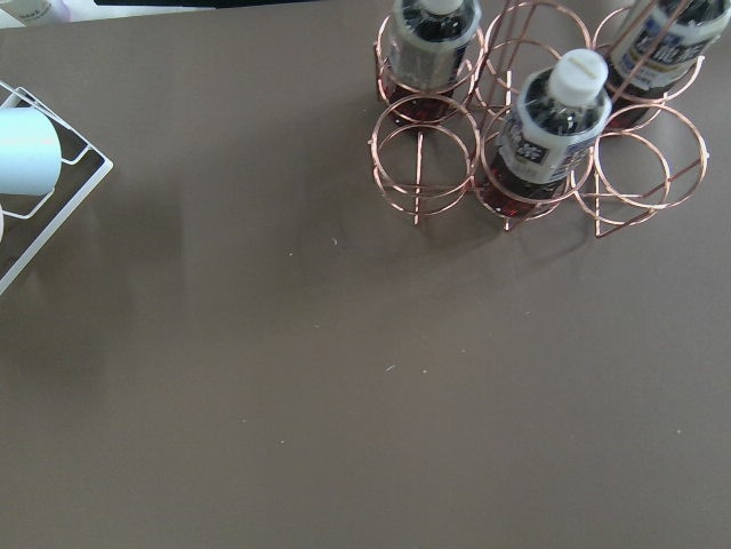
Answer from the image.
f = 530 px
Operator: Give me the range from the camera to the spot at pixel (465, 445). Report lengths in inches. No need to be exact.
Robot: 20 inches
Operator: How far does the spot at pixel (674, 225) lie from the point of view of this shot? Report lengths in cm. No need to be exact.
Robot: 52 centimeters
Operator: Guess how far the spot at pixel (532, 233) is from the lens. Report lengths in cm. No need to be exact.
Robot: 53 centimeters
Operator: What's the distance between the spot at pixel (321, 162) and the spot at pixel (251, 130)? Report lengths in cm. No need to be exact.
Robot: 8 centimeters
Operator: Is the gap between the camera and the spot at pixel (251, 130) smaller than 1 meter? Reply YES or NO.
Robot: YES
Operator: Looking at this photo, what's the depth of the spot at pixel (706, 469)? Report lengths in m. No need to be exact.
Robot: 0.49 meters
